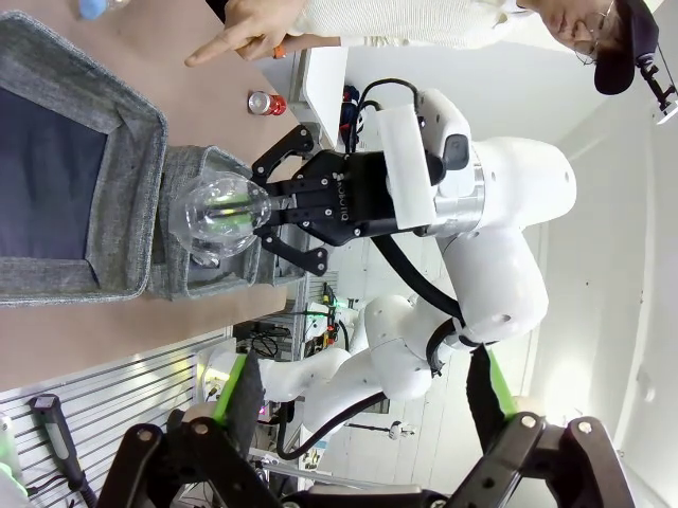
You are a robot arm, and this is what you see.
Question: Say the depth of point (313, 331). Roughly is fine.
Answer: 212cm

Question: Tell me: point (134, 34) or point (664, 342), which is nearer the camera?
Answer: point (134, 34)

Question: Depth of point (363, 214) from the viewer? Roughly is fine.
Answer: 30cm

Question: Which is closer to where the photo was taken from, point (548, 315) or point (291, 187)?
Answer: point (291, 187)

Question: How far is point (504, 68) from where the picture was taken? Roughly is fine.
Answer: 208cm

